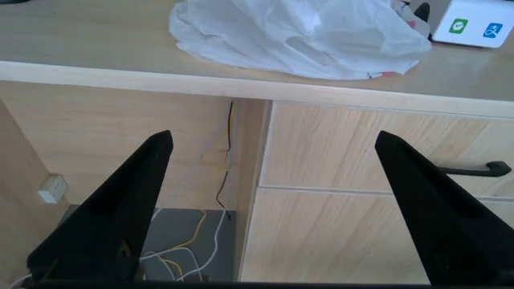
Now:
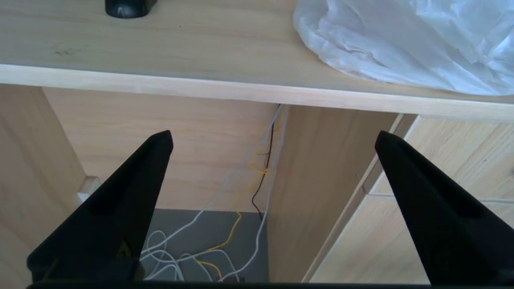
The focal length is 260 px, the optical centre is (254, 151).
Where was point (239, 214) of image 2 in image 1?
[204, 212]
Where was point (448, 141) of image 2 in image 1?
[321, 130]
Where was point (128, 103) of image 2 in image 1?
[79, 100]
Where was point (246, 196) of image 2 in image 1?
[210, 193]
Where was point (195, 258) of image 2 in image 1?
[159, 256]
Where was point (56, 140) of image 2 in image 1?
[10, 136]
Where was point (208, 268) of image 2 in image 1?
[171, 266]
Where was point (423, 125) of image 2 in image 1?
[284, 112]
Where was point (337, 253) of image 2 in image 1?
[253, 248]
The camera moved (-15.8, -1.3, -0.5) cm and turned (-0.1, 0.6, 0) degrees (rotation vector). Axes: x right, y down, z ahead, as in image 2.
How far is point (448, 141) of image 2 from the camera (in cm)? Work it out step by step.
In image 1: (321, 130)
Lens distortion: small
Corrected for the turn = (321, 130) rotated by (0.1, -0.6, 0) degrees = (318, 130)
Disparity in x = 318 - 448 = -130 px
Pixels from centre = 318 - 254 = 64 px
Depth = (focal length * move right - pixels from centre * move ahead) / disparity = (260 * (-15.8) - 64 * (-0.5)) / (-130) = (-4108 - (-32)) / (-130) = -4076 / (-130) = 31.4 cm
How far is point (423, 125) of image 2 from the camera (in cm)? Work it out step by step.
In image 1: (284, 112)
Lens distortion: small
Corrected for the turn = (284, 112) rotated by (0.1, -0.6, 0) degrees = (281, 112)
Disparity in x = 281 - 423 = -142 px
Pixels from centre = 281 - 254 = 27 px
Depth = (focal length * move right - pixels from centre * move ahead) / disparity = (260 * (-15.8) - 27 * (-0.5)) / (-142) = (-4108 - (-13.5)) / (-142) = -4094.5 / (-142) = 28.8 cm
